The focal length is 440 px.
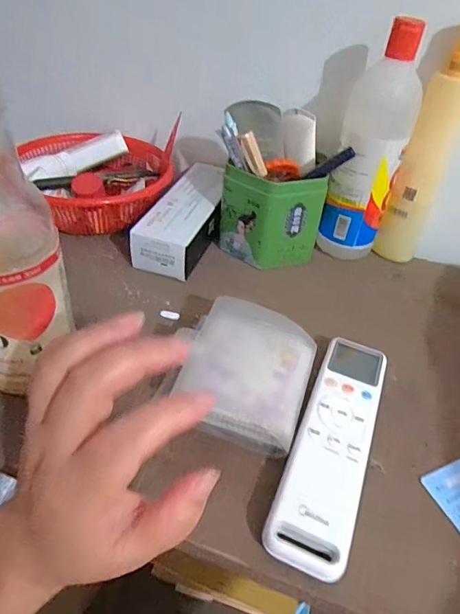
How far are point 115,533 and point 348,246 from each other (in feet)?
1.14

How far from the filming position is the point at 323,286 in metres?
0.43

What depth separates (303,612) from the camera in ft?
1.64

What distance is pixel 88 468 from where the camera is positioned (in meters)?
0.17

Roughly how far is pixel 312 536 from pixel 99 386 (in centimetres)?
14.4

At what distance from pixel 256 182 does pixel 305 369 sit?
6.93 inches

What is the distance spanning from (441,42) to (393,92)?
6.5cm

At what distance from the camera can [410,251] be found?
0.46 meters

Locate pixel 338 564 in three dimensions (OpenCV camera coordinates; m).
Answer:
(0.057, 0.135, 0.228)

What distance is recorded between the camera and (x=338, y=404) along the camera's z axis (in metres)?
0.30

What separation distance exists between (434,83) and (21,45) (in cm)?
44.0

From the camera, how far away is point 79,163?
0.47m

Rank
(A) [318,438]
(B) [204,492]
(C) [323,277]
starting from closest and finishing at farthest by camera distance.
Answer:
(B) [204,492]
(A) [318,438]
(C) [323,277]

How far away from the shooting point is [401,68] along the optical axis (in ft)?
1.18

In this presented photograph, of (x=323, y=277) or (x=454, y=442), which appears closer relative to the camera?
(x=454, y=442)

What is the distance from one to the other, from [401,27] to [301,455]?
33.4 cm

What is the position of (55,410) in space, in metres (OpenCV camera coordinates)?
(-0.074, 0.044, 0.185)

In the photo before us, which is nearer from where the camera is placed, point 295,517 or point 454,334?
point 295,517

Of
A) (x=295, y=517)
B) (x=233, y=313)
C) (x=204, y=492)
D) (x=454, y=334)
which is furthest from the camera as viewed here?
(x=454, y=334)

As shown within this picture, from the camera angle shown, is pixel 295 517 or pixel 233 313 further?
pixel 233 313

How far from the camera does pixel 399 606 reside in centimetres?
22.9

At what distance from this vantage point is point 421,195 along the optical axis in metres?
0.42

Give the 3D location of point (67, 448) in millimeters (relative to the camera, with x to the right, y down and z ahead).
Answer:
(-67, 58, 180)
